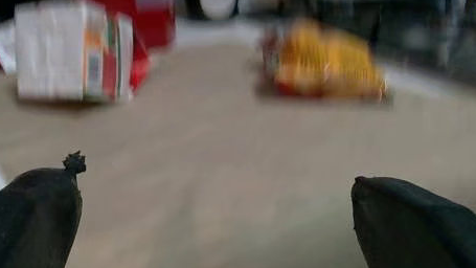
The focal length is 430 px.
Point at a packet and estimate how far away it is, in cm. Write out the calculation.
Location: (325, 63)
Edges: (263, 57), (373, 59)
Size in pixels = √((373 − 263)² + (59 − 57)²) = 110 px
True size ≈ 8.7 cm
Distance from the camera = focal length × true size / size in pixels = 430 × 8.7 / 110 = 34.0 cm
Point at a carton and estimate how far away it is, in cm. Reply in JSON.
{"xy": [69, 50], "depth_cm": 32.1}
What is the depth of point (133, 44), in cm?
37.9
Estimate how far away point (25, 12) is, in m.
0.336
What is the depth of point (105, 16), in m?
0.334
